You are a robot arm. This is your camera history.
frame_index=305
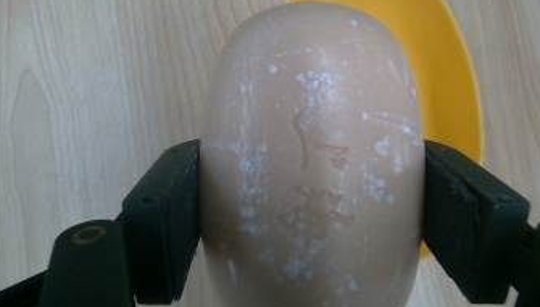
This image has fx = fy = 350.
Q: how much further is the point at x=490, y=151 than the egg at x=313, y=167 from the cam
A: My estimate is 11.4cm.
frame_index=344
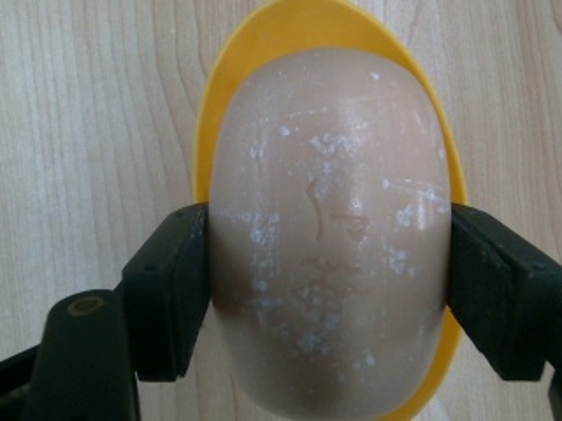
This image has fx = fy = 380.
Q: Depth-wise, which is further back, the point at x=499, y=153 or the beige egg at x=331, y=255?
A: The more distant is the point at x=499, y=153.
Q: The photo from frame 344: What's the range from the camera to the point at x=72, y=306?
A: The depth is 6.8cm.
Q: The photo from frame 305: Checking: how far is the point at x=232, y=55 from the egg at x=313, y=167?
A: I get 3.3cm.
